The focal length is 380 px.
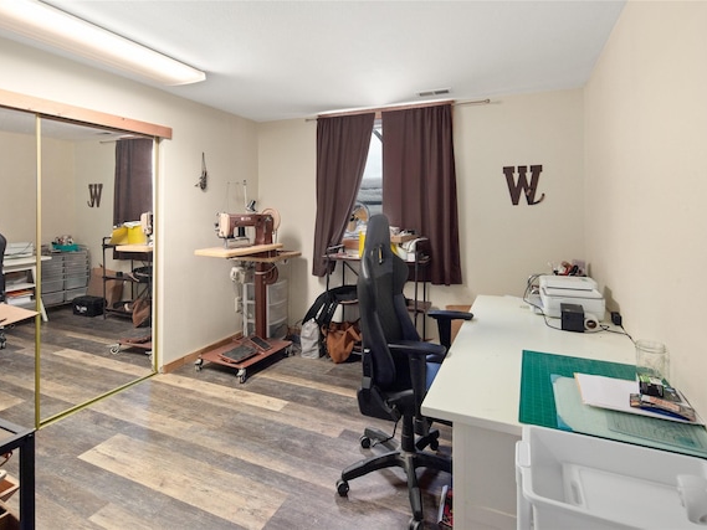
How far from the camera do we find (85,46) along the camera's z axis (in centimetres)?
218

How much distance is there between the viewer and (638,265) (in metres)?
1.71

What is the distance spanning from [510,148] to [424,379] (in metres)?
2.50

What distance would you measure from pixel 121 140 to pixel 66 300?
4.15 feet

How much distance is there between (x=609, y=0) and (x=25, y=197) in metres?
3.44

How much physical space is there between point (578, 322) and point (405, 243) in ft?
5.48

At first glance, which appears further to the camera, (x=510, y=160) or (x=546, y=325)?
(x=510, y=160)

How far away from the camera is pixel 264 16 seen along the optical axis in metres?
2.03

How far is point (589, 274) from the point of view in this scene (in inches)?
114

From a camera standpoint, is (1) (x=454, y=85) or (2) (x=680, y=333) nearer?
(2) (x=680, y=333)

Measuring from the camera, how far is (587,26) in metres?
2.14

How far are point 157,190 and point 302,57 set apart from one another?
1.66m

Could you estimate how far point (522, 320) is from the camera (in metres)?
2.16

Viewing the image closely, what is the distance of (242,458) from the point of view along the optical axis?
216 cm

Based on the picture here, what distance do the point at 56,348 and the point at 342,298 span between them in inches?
88.7

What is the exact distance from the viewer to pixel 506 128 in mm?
3326

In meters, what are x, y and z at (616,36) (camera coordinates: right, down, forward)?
(1.43, -1.24, 2.08)

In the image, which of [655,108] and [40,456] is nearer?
[655,108]

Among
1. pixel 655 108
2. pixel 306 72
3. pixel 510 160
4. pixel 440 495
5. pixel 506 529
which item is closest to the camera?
pixel 506 529

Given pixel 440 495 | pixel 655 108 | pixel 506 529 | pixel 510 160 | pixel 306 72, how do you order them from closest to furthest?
pixel 506 529 < pixel 655 108 < pixel 440 495 < pixel 306 72 < pixel 510 160

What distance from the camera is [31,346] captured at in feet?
8.15

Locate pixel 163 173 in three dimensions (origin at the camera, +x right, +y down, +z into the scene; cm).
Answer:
(-161, -78, 322)

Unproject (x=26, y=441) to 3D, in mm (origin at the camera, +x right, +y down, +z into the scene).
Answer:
(-1006, 543, 1170)
